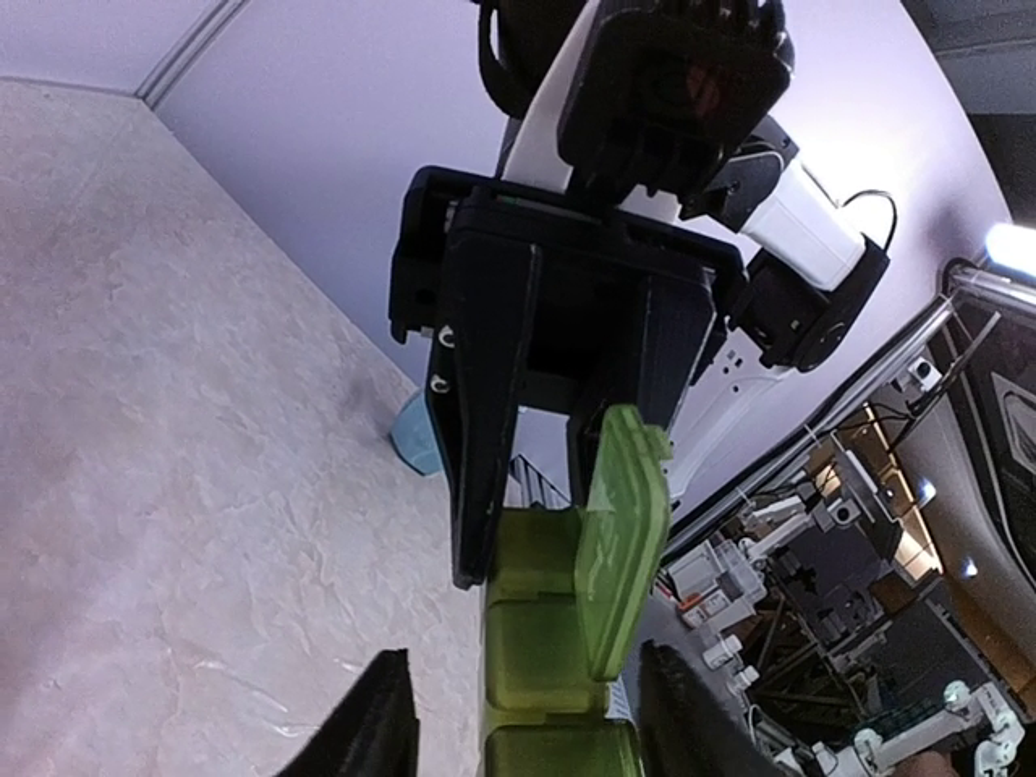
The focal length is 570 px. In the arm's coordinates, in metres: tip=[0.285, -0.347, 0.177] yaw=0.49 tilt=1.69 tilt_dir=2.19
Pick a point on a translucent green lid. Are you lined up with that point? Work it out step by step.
Translucent green lid: pixel (627, 510)
Spot straight below the gripper: (526, 672)
Gap right in the image: about -0.017 m, after correcting for the viewing angle (in raw pixels, the point is right of the landing spot)
Gap up in the image: about -0.004 m
Image right, in the arm's axes = (cos(yaw), sin(yaw)) = (cos(0.49), sin(0.49)) = (0.882, 0.471)
Image up, in the arm's axes = (-sin(yaw), cos(yaw)) = (-0.471, 0.882)
Move = gap right * image right + gap up * image up = -0.017 * (0.882, 0.471) + (-0.004) * (-0.471, 0.882) = (-0.013, -0.012) m
Goal = tip + move = (0.285, -0.347) + (-0.013, -0.012) = (0.272, -0.359) m
Distance to move = sqrt((-0.013)^2 + (-0.012)^2) = 0.018 m
Lined up (within 0.02 m)? 0.018 < 0.02, so yes
